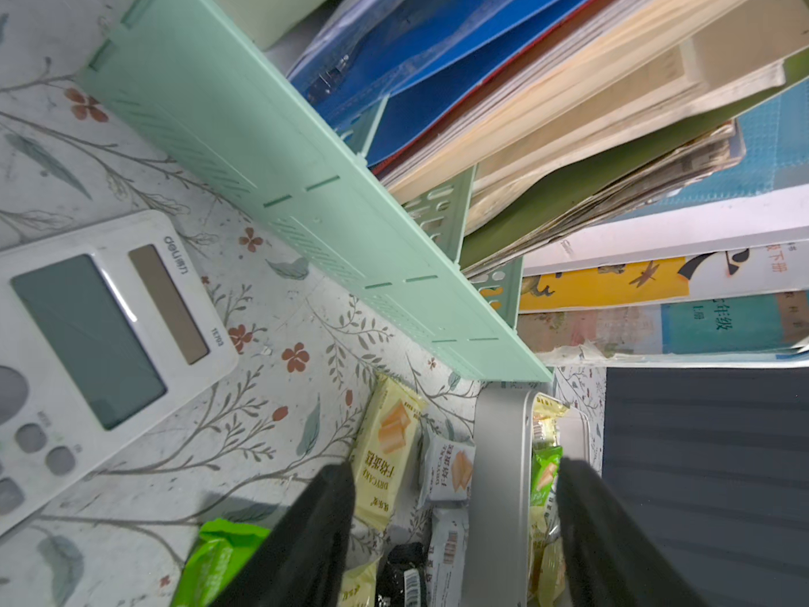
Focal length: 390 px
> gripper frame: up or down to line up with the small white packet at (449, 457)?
down
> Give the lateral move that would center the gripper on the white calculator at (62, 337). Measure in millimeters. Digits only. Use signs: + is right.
-138
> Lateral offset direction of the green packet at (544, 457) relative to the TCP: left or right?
right
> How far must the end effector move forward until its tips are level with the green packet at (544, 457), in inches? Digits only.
8.4
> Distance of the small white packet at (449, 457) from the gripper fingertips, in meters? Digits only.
0.234
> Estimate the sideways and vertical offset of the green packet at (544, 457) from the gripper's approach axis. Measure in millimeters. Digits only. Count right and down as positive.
101, 269
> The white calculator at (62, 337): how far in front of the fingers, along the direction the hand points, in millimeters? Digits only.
49
